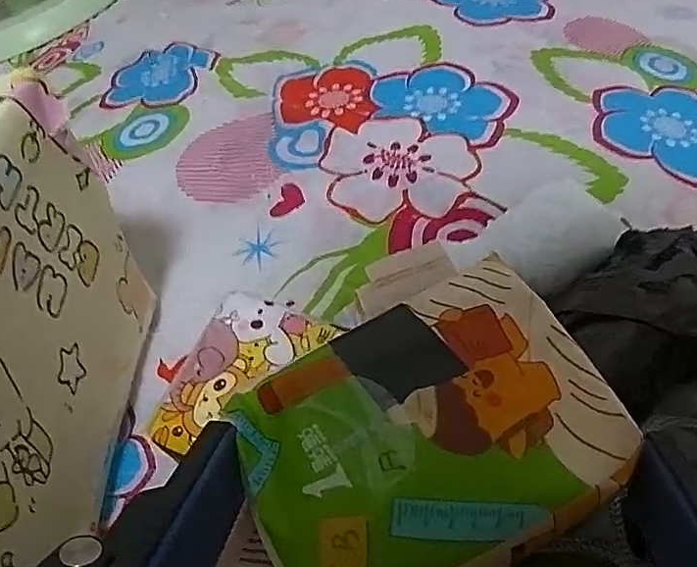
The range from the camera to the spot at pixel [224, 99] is 31 cm.
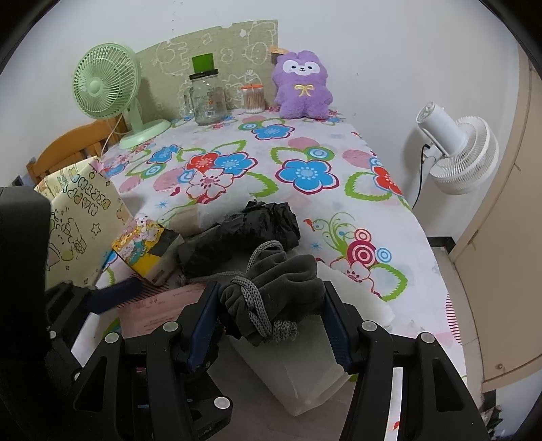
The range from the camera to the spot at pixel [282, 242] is 17 cm.
